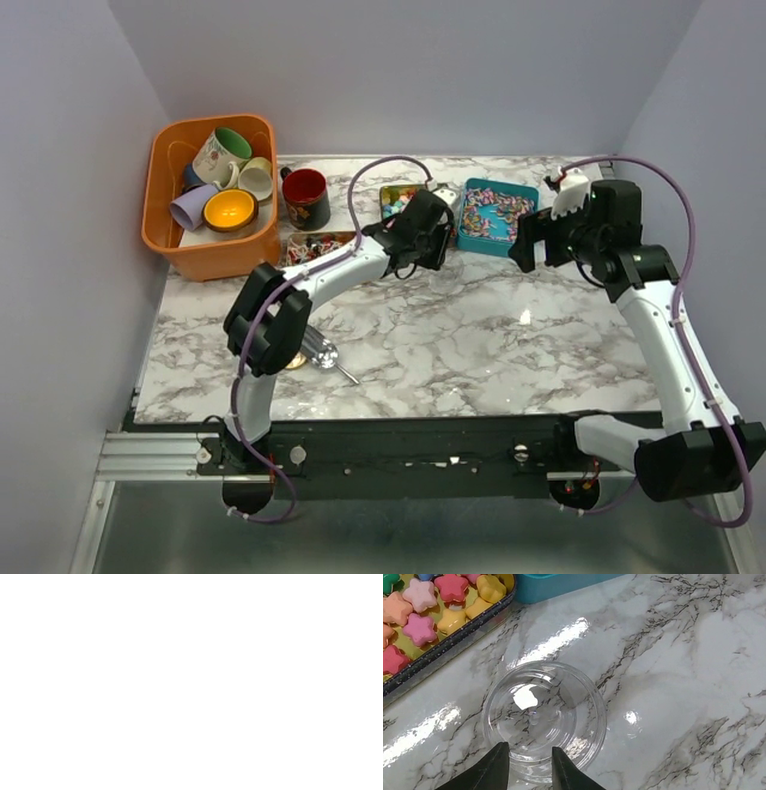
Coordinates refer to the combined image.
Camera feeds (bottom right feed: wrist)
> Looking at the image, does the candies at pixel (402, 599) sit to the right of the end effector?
No.
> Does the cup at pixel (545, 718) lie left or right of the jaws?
To reach the cup at pixel (545, 718), the hand has to go right.
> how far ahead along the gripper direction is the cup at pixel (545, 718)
For the fingertips to be even with the cup at pixel (545, 718), the arm must advance 7.7 centimeters.
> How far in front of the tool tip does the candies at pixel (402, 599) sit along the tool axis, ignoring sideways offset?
The remaining forward travel before the fingers are even with the candies at pixel (402, 599) is 11.6 centimeters.
